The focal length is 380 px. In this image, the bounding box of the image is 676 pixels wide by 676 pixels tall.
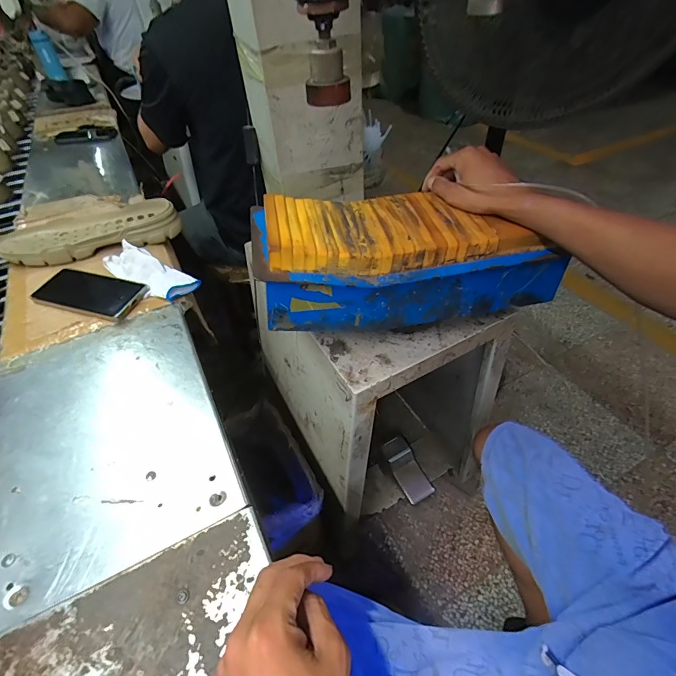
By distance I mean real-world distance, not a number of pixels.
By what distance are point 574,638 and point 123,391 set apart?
1.894 ft

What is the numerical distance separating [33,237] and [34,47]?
1291mm

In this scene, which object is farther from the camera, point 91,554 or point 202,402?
point 202,402

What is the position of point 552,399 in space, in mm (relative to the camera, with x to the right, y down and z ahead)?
(667, 193, 1190)

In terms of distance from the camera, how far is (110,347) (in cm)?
51.4

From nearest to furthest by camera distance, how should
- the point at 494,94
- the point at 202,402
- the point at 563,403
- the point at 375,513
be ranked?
the point at 202,402 < the point at 494,94 < the point at 375,513 < the point at 563,403

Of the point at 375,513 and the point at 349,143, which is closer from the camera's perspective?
the point at 349,143

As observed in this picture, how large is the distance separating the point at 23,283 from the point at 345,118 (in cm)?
59.3

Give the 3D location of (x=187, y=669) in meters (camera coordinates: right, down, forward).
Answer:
(-0.110, 0.244, 0.281)

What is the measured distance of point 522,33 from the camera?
0.515 m

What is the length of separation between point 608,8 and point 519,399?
99.3cm

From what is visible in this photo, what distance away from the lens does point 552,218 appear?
1.391 ft

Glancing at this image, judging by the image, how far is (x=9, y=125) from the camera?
45.20 inches

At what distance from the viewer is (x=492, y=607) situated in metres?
0.872

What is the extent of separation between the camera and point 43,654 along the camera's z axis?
29.2 cm

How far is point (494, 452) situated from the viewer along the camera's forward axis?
63.1 centimetres

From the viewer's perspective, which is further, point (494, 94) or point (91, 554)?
point (494, 94)

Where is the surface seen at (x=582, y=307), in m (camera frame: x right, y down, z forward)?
(0.931, -0.115, 1.455)

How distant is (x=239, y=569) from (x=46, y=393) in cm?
33.4

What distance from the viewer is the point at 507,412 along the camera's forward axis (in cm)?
120.0

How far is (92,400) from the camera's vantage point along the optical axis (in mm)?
460

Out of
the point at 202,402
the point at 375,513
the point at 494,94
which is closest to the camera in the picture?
the point at 202,402

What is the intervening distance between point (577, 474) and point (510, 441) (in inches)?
3.95
